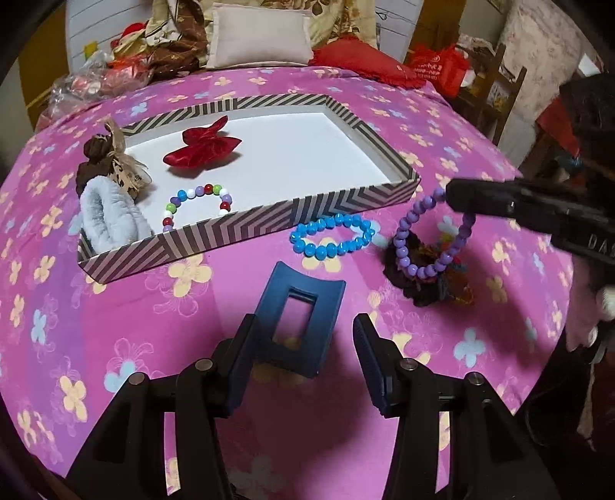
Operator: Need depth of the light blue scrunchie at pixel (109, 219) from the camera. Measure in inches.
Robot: The camera is 5.2 inches from the light blue scrunchie at pixel (109, 219).
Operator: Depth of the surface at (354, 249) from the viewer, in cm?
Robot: Approximately 19.9 centimeters.
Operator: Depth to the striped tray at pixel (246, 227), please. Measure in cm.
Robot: 17.6 centimeters from the camera.
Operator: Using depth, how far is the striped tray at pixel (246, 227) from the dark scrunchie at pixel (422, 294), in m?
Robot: 0.154 meters
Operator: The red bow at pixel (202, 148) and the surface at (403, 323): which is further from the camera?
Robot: It's the red bow at pixel (202, 148).
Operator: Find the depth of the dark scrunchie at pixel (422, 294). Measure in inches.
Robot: I'd say 7.2 inches.
